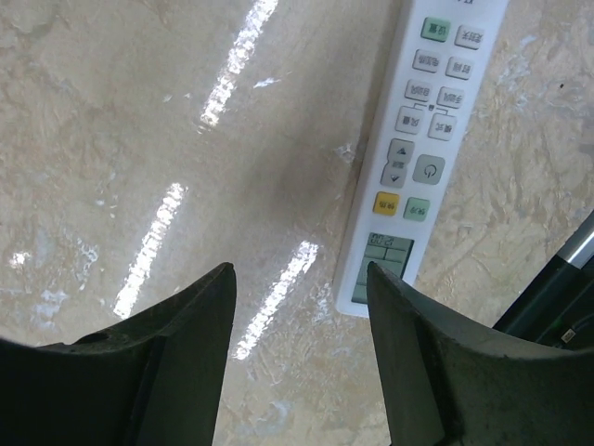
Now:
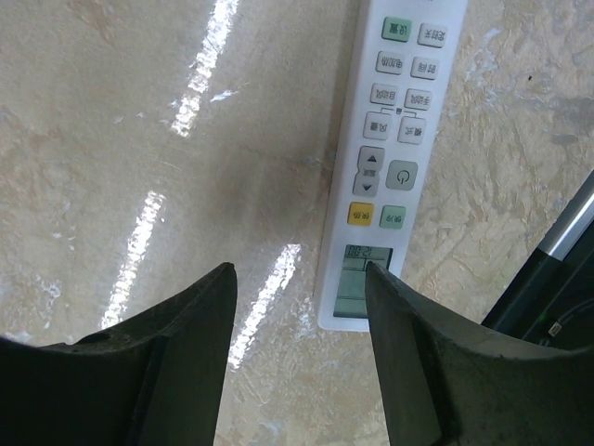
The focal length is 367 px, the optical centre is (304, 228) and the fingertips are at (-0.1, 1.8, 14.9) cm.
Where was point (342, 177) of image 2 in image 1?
[372, 167]
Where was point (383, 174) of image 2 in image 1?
[411, 166]
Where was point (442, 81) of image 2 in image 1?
[475, 81]
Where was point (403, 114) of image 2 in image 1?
[435, 111]
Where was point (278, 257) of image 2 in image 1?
[303, 241]
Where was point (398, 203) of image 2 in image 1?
[423, 196]
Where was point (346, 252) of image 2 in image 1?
[369, 240]
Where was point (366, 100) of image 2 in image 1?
[400, 95]
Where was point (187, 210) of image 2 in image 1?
[221, 189]
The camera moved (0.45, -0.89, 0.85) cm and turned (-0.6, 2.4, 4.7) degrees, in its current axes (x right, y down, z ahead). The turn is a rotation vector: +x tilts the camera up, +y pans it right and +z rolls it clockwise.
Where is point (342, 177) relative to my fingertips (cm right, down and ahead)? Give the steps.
Same point in image 1: (372, 167)
Lens distortion: small
Corrected for the turn = (372, 167) rotated by (0.6, -2.4, -4.7) degrees = (351, 159)
Parallax in y = 159 − 177 = -18 px
Pixels from centre = 159 − 228 = -69 px
Depth = (focal length × move down − pixels from centre × move ahead) ÷ parallax = (367 × (-0.89) − (-69) × 0.85) ÷ (-18) = (-326.63 − (-58.65)) ÷ (-18) = -267.98 ÷ (-18) = 14.9 cm
Right of the camera = (x − centre x) × depth ÷ focal length = (342 − 304) × 14.9 ÷ 367 = 1.5 cm
Down from the camera = (y − centre y) × depth ÷ focal length = (177 − 228) × 14.9 ÷ 367 = -2.1 cm
From the fingertips = (right, down, depth) − fingertips = (1.5, -2.1, 14.9) − (-0.1, 1.8, 14.9) = (1.6, -3.9, 0.0) cm
Would the fingertips close on that exact spot? no
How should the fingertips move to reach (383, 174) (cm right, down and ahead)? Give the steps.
Same point in image 1: (411, 166)
Lens distortion: small
Corrected for the turn = (411, 166) rotated by (0.6, -2.4, -4.7) degrees = (389, 155)
Parallax in y = 155 − 174 = -19 px
Pixels from centre = 155 − 228 = -73 px
Depth = (focal length × move down − pixels from centre × move ahead) ÷ parallax = (367 × (-0.89) − (-73) × 0.85) ÷ (-19) = (-326.63 − (-62.05)) ÷ (-19) = -264.58 ÷ (-19) = 13.9 cm
Right of the camera = (x − centre x) × depth ÷ focal length = (383 − 304) × 13.9 ÷ 367 = 3.0 cm
Down from the camera = (y − centre y) × depth ÷ focal length = (174 − 228) × 13.9 ÷ 367 = -2.0 cm
From the fingertips = (right, down, depth) − fingertips = (3.0, -2.0, 13.9) − (-0.1, 1.8, 14.9) = (3.1, -3.8, -1.0) cm
Would the fingertips close on that exact spot? no
